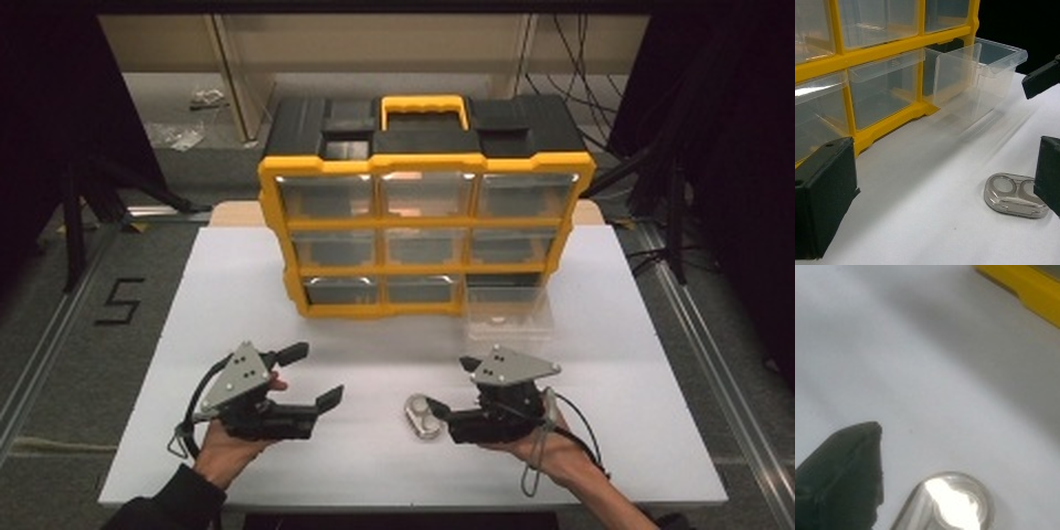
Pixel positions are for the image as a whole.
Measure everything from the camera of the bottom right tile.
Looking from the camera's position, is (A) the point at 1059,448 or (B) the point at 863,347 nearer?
(A) the point at 1059,448

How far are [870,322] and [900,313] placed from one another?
0.024m

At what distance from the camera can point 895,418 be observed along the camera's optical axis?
0.760 ft

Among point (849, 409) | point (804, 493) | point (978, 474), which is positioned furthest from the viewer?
point (849, 409)

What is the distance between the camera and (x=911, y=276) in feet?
1.107

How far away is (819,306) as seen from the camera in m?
0.314

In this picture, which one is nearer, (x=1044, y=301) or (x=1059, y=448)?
(x=1059, y=448)

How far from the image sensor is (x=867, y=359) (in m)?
0.269

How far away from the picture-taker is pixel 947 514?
0.181 meters

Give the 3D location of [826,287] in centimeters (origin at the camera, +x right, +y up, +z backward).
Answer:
(-8.1, 8.9, -33.3)

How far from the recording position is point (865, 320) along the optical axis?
29.8 centimetres

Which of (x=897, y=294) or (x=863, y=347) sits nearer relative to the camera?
(x=863, y=347)

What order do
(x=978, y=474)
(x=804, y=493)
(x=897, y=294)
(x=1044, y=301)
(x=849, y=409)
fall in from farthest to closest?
(x=897, y=294) > (x=1044, y=301) > (x=849, y=409) > (x=978, y=474) > (x=804, y=493)

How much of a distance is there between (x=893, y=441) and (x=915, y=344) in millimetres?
85

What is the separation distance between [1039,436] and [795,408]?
0.480ft

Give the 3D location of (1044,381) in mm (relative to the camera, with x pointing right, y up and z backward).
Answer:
(77, 10, -245)

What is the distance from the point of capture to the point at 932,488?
0.194m

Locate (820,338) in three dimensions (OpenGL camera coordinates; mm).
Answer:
(-74, 41, -287)

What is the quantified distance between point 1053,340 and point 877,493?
0.700ft

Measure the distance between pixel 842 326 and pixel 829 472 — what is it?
23.3 centimetres

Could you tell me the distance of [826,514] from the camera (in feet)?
0.232

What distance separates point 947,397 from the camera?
241 millimetres

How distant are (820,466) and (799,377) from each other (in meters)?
0.193
